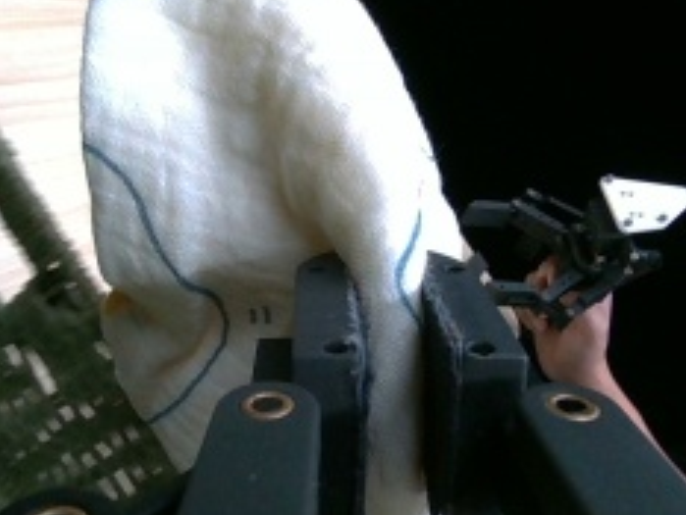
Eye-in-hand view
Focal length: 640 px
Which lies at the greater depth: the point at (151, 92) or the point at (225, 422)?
the point at (151, 92)
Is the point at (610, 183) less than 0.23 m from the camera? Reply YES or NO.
NO
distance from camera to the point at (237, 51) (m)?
approximately 0.094 m
